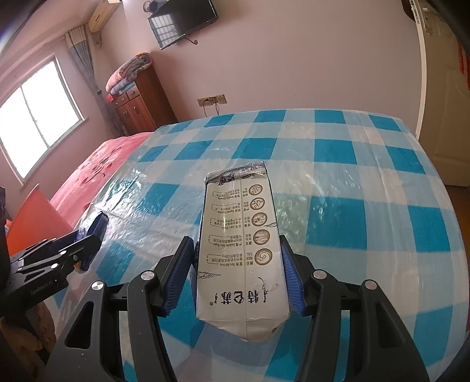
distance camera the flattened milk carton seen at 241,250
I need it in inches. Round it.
4 in
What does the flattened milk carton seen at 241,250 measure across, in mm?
51 mm
